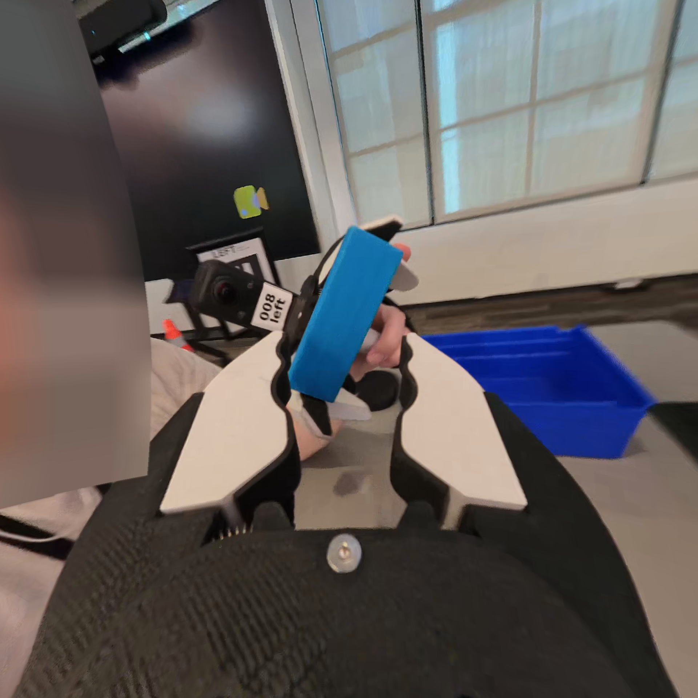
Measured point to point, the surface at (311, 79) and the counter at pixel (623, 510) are 3.16 m apart.
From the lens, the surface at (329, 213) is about 2.72 m away.
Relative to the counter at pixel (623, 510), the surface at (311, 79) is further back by 2.03 m.
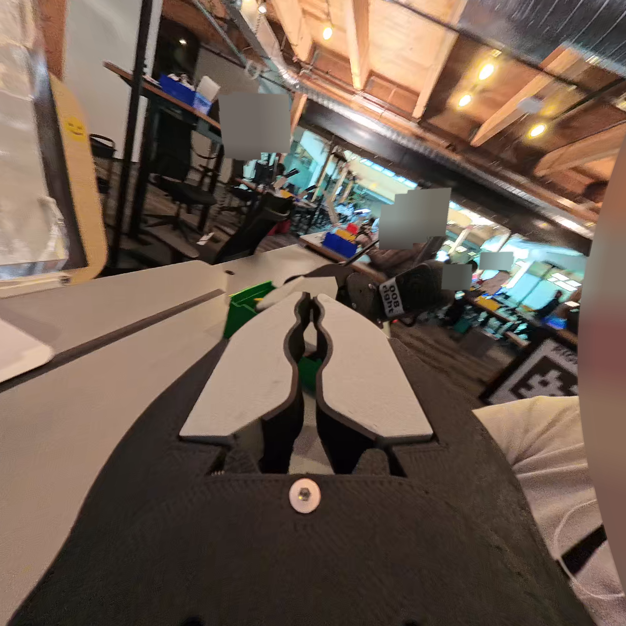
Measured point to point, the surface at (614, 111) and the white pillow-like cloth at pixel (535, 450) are 5.21 m apart.
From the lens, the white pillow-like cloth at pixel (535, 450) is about 0.36 m away.
